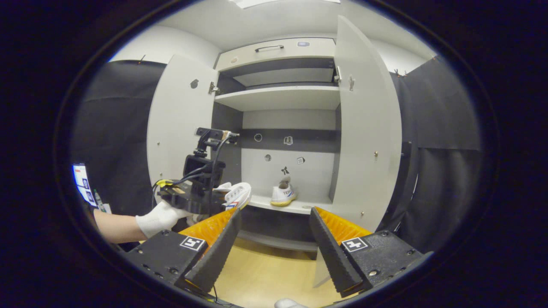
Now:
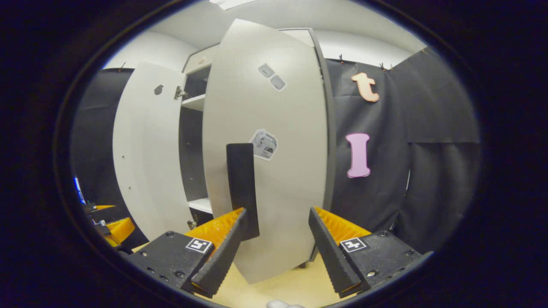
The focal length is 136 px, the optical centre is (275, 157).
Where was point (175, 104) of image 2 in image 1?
[209, 99]
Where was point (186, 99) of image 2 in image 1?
[219, 95]
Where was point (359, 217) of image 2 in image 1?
hidden
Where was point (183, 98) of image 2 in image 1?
[216, 94]
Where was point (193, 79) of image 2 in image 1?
[223, 77]
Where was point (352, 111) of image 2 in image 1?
hidden
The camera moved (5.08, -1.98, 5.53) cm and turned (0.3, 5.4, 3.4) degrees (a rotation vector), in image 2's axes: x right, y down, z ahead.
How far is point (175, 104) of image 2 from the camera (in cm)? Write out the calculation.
In image 1: (209, 99)
Lens distortion: too large to triangulate
Depth by eye ≈ 36.3 cm
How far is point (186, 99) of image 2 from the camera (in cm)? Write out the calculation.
In image 1: (219, 95)
Lens distortion: too large to triangulate
Depth by eye ≈ 40.8 cm
